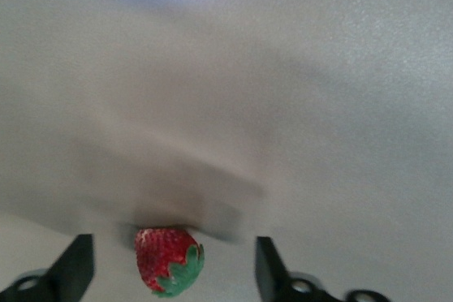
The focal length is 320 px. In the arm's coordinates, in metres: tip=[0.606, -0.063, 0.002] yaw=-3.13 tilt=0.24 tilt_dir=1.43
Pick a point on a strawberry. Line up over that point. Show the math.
Strawberry: pixel (169, 256)
Going straight down, the gripper lands at: (177, 246)
Gap right in the picture ≈ -0.002 m
Gap up in the picture ≈ 0.011 m (measured parallel to the ground, though from here the point appears below the landing spot)
Picture right, in the arm's axes = (cos(yaw), sin(yaw)) = (cos(-3.13), sin(-3.13)) = (-1.000, -0.012)
Picture up, in the arm's axes = (-sin(yaw), cos(yaw)) = (0.012, -1.000)
Move = gap right × picture right + gap up × picture up = -0.002 × (-1.000, -0.012) + 0.011 × (0.012, -1.000) = (0.002, -0.011) m
Target = tip + move = (0.606, -0.063) + (0.002, -0.011) = (0.608, -0.074) m
Distance to move = √(0.002² + (-0.011)²) = 0.011 m
Lined up to begin with (within 0.02 m)? 0.011 < 0.02, so yes
